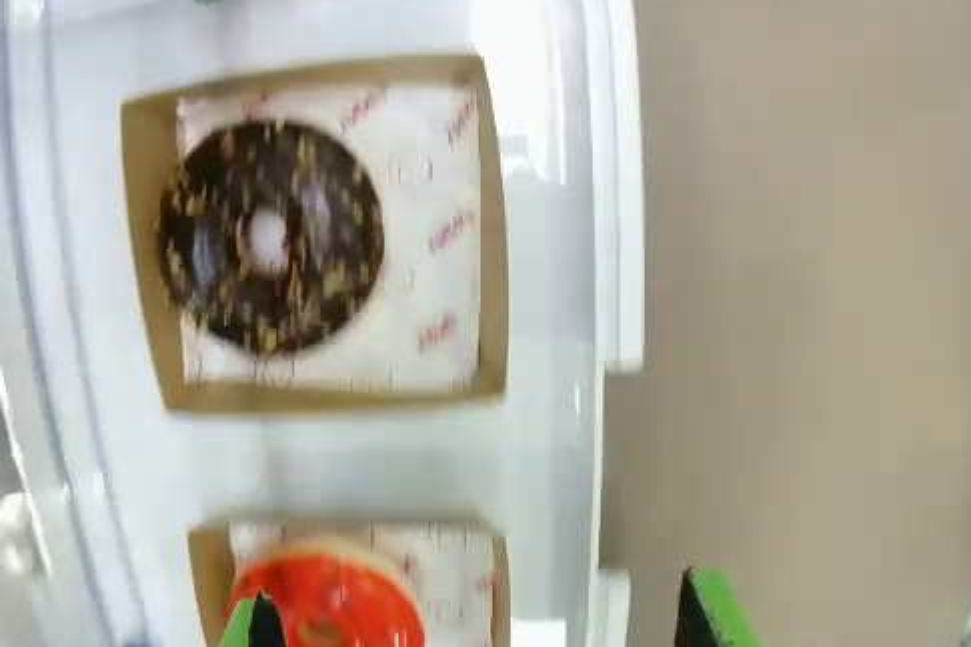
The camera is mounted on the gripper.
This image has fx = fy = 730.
<question>Checking: how far is the red donut seen at (347, 607) from my camera right now, in mm?</question>
<answer>around 316 millimetres</answer>
<question>please estimate depth for the chocolate donut seen at (281, 167)
Report lengths in mm.</question>
<answer>around 262 millimetres</answer>
<question>how wide the brown paper box seen at (151, 157) is, in mm?</question>
<answer>around 148 millimetres</answer>
<question>what is distance of the brown paper box seen at (151, 157) to the camera
Report lengths in mm.</question>
<answer>around 269 millimetres</answer>
